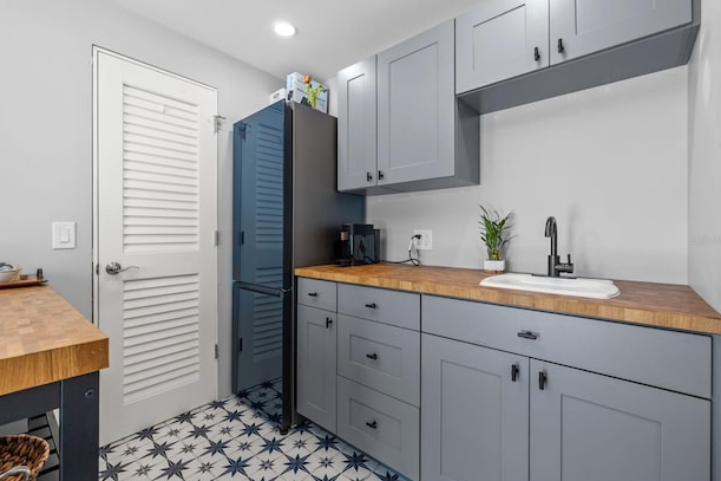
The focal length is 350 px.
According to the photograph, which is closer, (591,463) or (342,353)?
(591,463)

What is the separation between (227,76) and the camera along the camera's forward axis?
2405 mm

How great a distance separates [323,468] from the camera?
5.63ft

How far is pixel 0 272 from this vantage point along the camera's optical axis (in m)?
1.37

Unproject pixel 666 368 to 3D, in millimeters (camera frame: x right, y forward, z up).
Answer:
(840, 976, -350)

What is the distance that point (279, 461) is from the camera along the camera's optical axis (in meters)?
1.77

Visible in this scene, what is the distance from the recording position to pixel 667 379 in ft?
3.20

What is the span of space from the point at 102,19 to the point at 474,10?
1.94 metres

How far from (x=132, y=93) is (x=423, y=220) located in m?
1.86

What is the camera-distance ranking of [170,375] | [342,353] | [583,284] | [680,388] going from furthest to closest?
[170,375] → [342,353] → [583,284] → [680,388]

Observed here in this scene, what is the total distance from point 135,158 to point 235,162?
62 centimetres

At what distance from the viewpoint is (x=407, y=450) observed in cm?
154

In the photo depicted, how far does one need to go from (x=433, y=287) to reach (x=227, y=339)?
5.46 feet

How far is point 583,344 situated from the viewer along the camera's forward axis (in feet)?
3.61

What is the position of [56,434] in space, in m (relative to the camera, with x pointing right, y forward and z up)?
(-1.00, 1.14, -0.64)

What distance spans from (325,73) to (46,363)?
253cm

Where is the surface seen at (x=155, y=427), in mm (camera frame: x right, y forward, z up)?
(-1224, 2065, -1109)

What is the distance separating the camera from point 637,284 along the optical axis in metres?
1.49

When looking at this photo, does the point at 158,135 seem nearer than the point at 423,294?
No

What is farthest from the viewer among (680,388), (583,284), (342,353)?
(342,353)

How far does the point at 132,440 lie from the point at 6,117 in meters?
1.75

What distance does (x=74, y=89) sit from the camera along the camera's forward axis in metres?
1.77

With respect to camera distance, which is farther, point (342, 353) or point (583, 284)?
point (342, 353)
